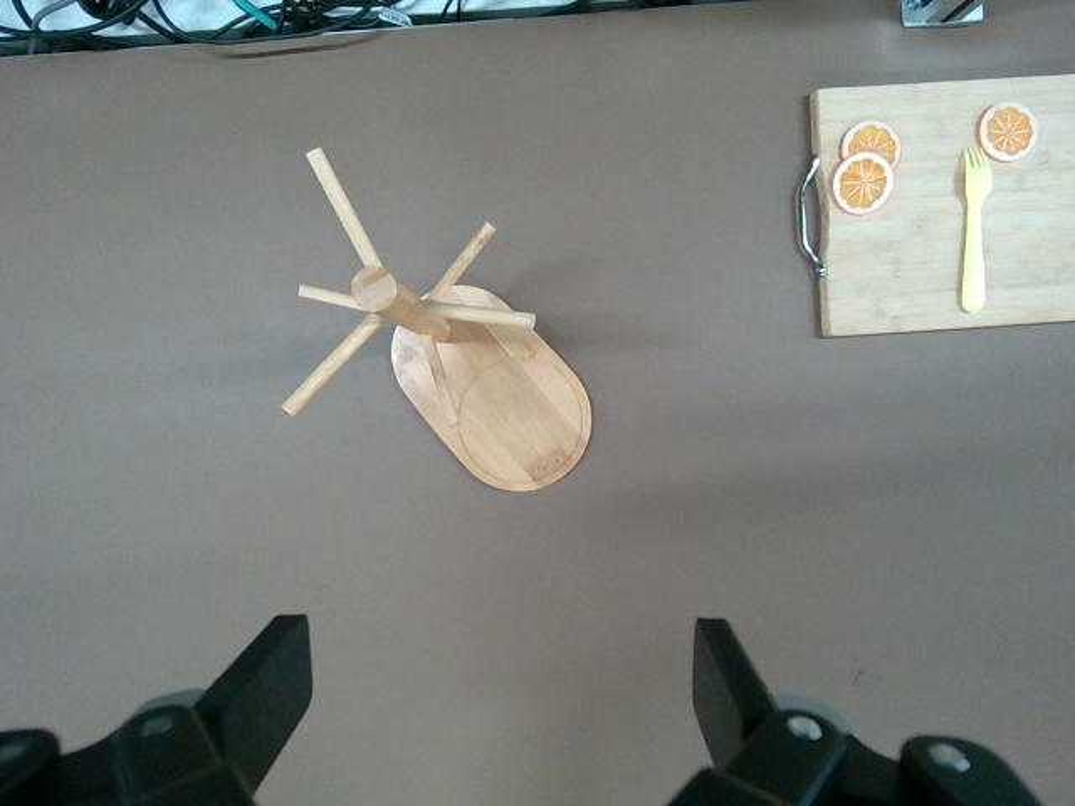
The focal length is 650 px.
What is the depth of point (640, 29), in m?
0.627
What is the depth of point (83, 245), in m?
0.612
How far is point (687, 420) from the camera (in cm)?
64.6
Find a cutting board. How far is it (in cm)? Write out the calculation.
Position in the image: (894, 259)
Opposite edges: (941, 83), (954, 328)
Size in pixels = √((954 - 941)² + (328 - 83)²) = 245 px
Actual size ≈ 23.8 cm
Depth = focal length × actual size / size in pixels = 650 × 23.8 / 245 = 63.1 cm
